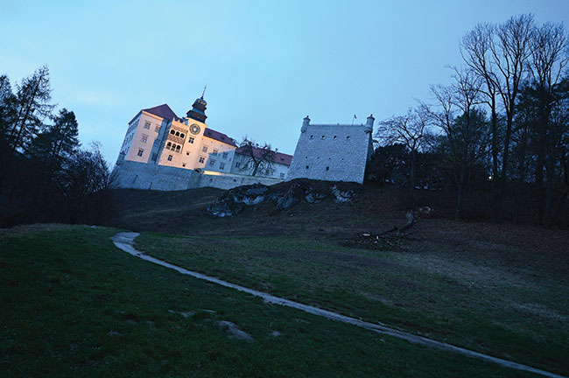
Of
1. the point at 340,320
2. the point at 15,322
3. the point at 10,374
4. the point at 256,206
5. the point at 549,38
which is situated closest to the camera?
the point at 10,374

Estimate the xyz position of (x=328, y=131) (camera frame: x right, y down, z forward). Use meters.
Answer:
(8.17, -10.60, 55.41)

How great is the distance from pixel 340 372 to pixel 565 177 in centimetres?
3496

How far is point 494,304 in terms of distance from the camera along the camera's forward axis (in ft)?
49.3

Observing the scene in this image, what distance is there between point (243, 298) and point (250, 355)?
483 cm

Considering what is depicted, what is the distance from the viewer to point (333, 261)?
21281 mm

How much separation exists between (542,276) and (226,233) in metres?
28.4

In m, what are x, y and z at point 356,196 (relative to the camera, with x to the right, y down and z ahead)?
(10.87, 1.12, 45.12)

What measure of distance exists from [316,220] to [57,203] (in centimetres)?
3005

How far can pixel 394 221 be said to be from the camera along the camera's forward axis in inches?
1342

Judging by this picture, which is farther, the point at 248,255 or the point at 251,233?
the point at 251,233

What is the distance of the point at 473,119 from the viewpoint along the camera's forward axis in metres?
38.3

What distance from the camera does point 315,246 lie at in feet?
86.6

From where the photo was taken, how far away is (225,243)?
25.9 metres

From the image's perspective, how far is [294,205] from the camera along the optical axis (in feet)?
147

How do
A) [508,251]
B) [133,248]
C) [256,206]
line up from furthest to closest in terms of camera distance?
[256,206] → [508,251] → [133,248]

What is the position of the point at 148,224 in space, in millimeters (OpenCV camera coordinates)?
(-18658, 4859, 41094)

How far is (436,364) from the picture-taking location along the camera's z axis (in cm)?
782

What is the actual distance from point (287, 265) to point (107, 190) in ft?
110

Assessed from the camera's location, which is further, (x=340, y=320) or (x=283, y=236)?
(x=283, y=236)

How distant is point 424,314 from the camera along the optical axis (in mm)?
12703

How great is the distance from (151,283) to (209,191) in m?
53.7
